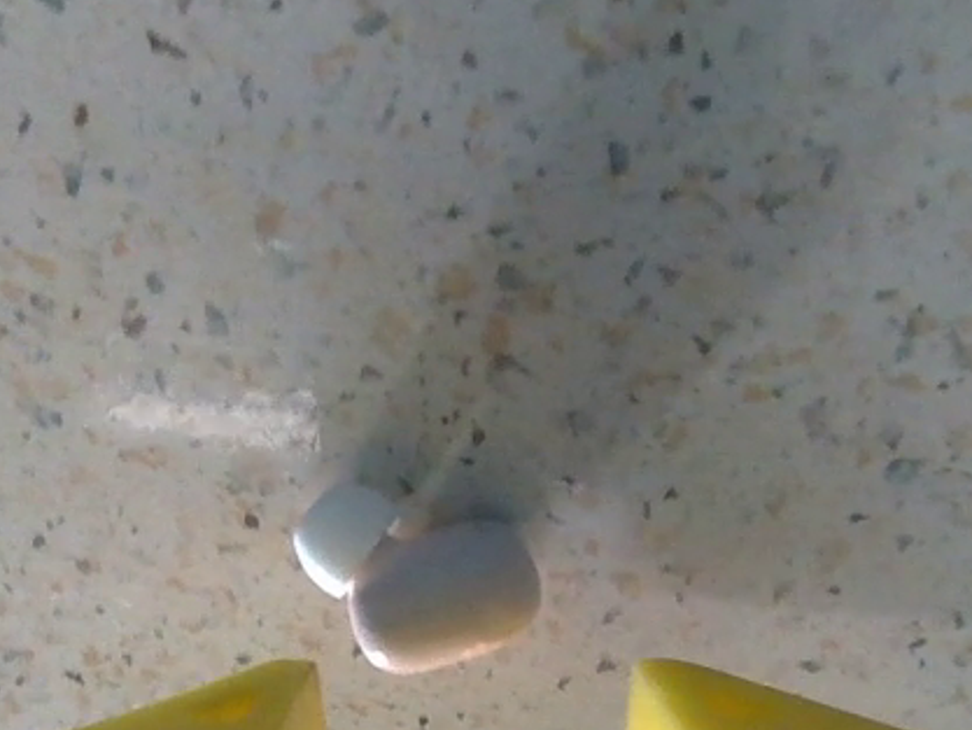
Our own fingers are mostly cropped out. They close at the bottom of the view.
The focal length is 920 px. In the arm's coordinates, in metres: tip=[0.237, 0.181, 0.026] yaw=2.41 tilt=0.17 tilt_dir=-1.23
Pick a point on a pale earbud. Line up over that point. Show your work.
Pale earbud: pixel (439, 595)
Going straight down, the gripper lands at: (483, 662)
Gap right in the picture ~ -0.005 m
Gap up in the picture ~ 0.007 m
Picture right, in the arm's axes = (cos(yaw), sin(yaw)) = (cos(2.41), sin(2.41)) = (-0.744, 0.668)
Picture up, in the arm's axes = (-sin(yaw), cos(yaw)) = (-0.668, -0.744)
Move = gap right * picture right + gap up * picture up = -0.005 * (-0.744, 0.668) + 0.007 * (-0.668, -0.744) = (-0.001, -0.009) m
Target = tip + move = (0.237, 0.181) + (-0.001, -0.009) = (0.236, 0.172) m
Length of the move = sqrt((-0.001)**2 + (-0.009)**2) = 0.009 m
Lined up before moving (within 0.02 m)? 0.009 < 0.02, so yes
